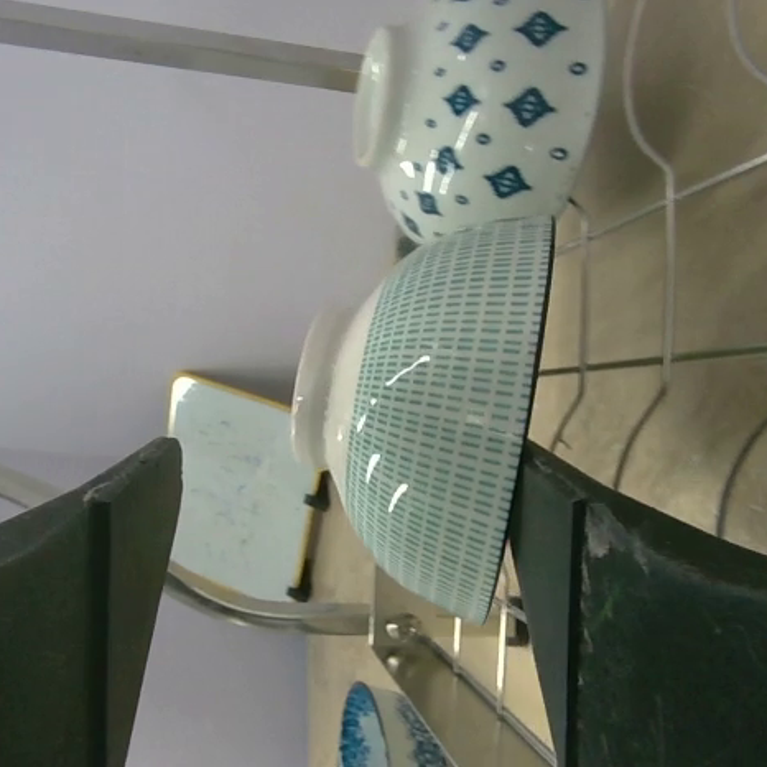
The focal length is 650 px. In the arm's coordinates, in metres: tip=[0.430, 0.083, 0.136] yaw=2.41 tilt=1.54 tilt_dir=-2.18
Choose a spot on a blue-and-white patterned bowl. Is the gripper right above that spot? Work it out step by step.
Blue-and-white patterned bowl: pixel (478, 94)
Spot straight below the gripper: (351, 453)
Gap right in the image ~ 0.022 m
Gap up in the image ~ 0.114 m
Image right, in the arm's axes = (cos(yaw), sin(yaw)) = (cos(2.41), sin(2.41)) = (-0.744, 0.668)
Image up, in the arm's axes = (-sin(yaw), cos(yaw)) = (-0.668, -0.744)
Move = gap right * image right + gap up * image up = 0.022 * (-0.744, 0.668) + 0.114 * (-0.668, -0.744) = (-0.093, -0.070) m
New position = tip + move = (0.430, 0.083) + (-0.093, -0.070) = (0.337, 0.013) m
Distance to move = sqrt((-0.093)**2 + (-0.070)**2) = 0.116 m
Lined up (within 0.02 m)? 0.116 >= 0.02, so no
